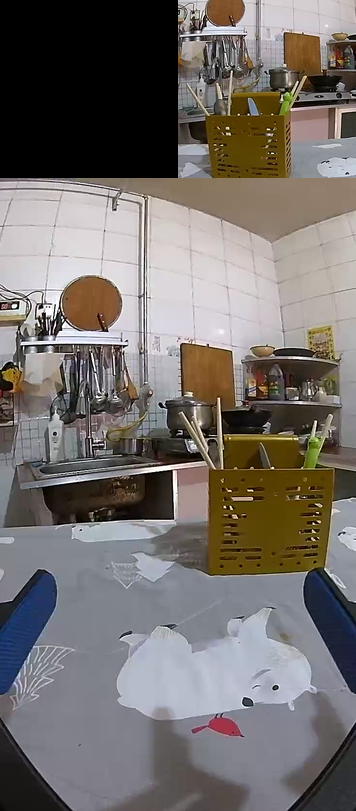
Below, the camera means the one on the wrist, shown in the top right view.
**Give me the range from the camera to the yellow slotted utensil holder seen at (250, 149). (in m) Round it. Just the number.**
0.3

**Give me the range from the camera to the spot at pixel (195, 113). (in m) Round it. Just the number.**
1.3

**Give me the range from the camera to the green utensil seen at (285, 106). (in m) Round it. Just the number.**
0.4

